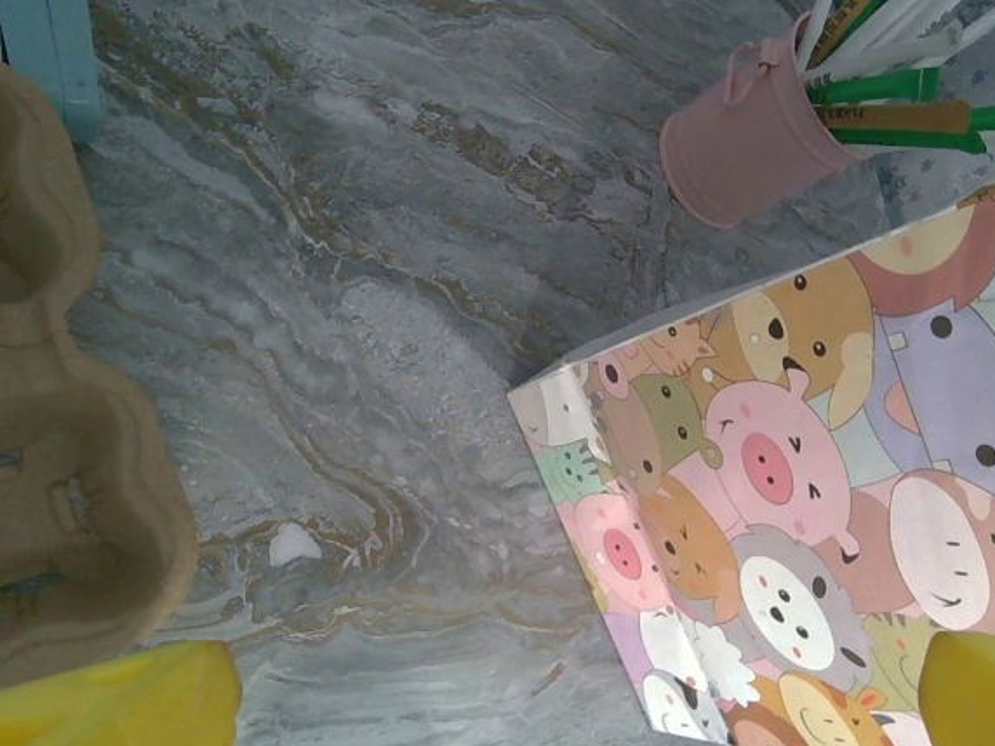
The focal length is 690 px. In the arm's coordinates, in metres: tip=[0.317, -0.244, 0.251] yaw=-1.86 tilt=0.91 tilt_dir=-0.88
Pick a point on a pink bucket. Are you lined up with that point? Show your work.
Pink bucket: pixel (748, 146)
Spot straight below the gripper: (242, 628)
Gap right in the picture ≈ 0.247 m
Gap up in the picture ≈ 0.289 m
Picture right, in the arm's axes = (cos(yaw), sin(yaw)) = (cos(-1.86), sin(-1.86)) = (-0.285, -0.958)
Picture up, in the arm's axes = (-sin(yaw), cos(yaw)) = (0.958, -0.285)
Move = gap right × picture right + gap up × picture up = 0.247 × (-0.285, -0.958) + 0.289 × (0.958, -0.285) = (0.206, -0.319) m
New position = tip + move = (0.317, -0.244) + (0.206, -0.319) = (0.523, -0.563) m
Length of the move = √(0.206² + (-0.319)²) = 0.380 m
Lined up (within 0.02 m)? 0.380 ≥ 0.02, so no
